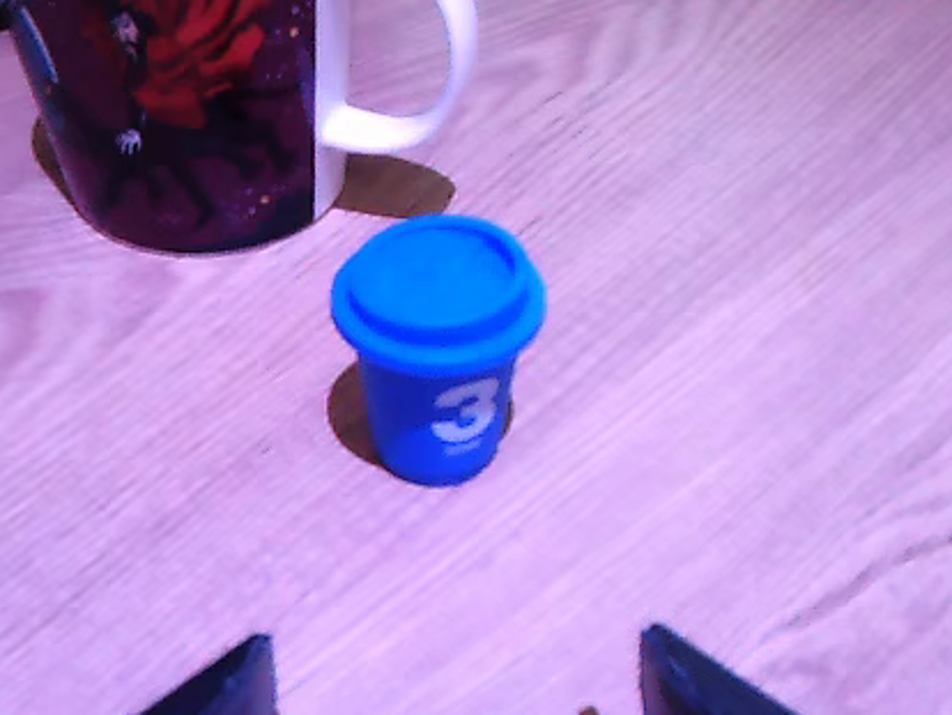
Query: Need depth of the mug near (185, 67) from the camera. No need to be exact.
Result: approx. 211 millimeters
Query: How wide is the capsule near (438, 346), for grasping purposes? No need to be exact.
Result: approx. 33 millimeters
Query: Could you estimate how far the capsule near (438, 346) is from the camera? No need to be exact.
Result: approx. 168 millimeters
Query: Measure the capsule near (438, 346) for me, longest side. No need to be exact.
Result: approx. 47 millimeters
